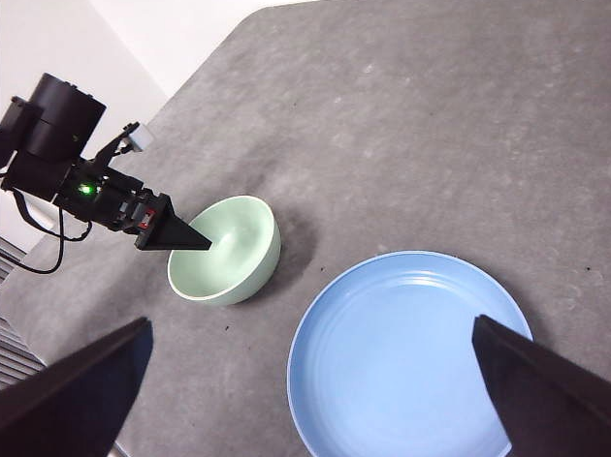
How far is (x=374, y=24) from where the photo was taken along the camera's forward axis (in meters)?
0.722

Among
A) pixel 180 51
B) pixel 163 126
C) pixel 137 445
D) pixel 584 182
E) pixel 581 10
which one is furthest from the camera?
pixel 180 51

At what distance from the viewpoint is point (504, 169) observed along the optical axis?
44.2cm

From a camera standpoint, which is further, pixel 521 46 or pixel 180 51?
pixel 180 51

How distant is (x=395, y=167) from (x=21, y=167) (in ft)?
1.236

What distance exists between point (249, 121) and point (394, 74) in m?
0.241

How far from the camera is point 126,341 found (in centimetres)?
10.8

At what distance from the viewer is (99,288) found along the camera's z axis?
621 millimetres

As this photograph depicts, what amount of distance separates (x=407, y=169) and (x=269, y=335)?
241 millimetres

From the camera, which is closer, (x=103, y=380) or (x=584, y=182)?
(x=103, y=380)

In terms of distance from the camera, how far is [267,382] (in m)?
0.418

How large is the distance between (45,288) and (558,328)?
0.685 m

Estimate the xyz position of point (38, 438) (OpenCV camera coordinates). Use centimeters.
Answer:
(-4.8, 3.8, 8.0)

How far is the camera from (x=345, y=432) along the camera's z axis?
0.354 m

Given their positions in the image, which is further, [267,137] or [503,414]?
[267,137]

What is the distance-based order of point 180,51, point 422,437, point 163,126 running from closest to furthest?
point 422,437
point 163,126
point 180,51

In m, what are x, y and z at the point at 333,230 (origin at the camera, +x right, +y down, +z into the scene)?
(0.031, 0.003, 0.495)

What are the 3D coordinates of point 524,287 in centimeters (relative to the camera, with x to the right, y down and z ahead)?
(18.4, 4.9, 36.7)

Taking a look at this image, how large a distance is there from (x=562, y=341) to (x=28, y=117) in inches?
18.84

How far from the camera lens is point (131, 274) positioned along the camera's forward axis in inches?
23.96

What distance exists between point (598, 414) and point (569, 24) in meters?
0.594

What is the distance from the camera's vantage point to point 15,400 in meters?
0.080

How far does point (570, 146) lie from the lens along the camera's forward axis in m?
0.425
